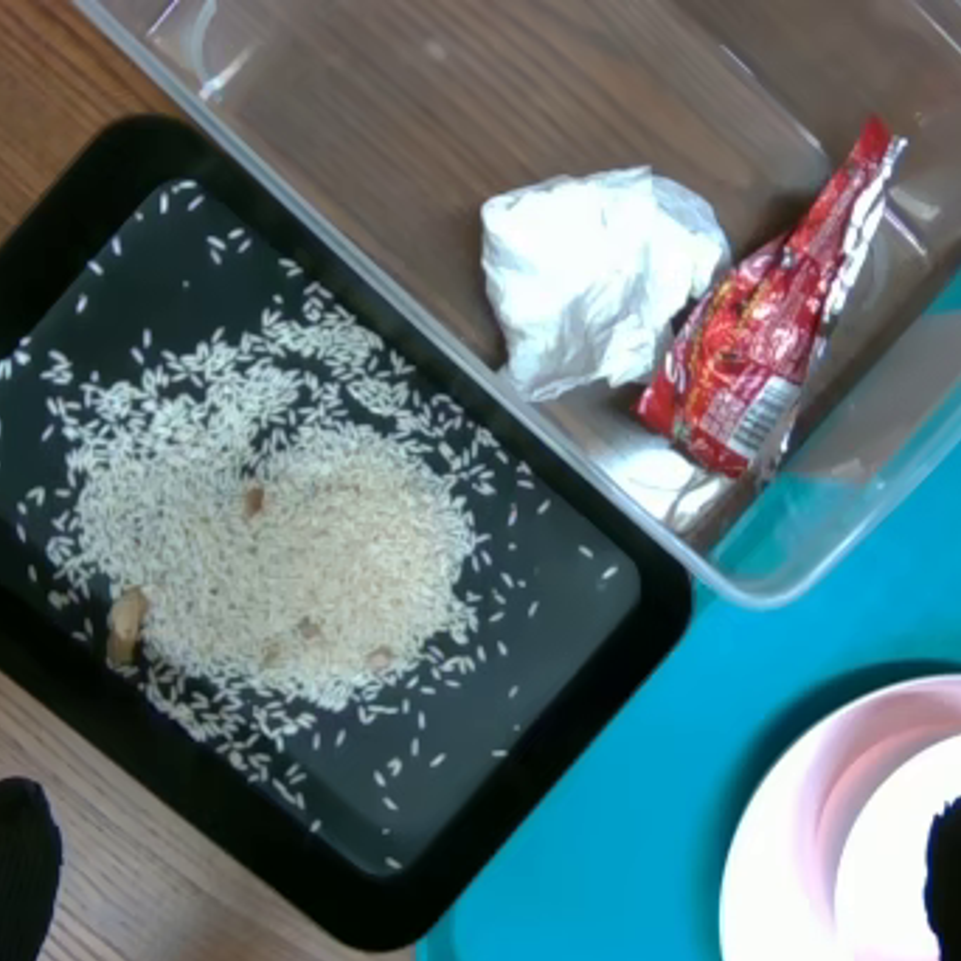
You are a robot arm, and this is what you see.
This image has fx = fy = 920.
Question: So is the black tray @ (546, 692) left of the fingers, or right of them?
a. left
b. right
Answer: b.

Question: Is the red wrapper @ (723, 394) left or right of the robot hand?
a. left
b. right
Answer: b.

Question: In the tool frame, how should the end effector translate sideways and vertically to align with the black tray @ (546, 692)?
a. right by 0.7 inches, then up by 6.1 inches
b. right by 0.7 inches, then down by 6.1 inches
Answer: b.

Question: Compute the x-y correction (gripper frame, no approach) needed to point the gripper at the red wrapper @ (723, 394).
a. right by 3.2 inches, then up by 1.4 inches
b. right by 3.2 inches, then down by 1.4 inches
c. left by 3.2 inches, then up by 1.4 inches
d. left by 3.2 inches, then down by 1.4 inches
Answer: b.

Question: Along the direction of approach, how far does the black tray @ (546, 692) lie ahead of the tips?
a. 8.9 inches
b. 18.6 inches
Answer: a.

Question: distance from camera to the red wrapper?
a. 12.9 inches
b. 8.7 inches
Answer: a.

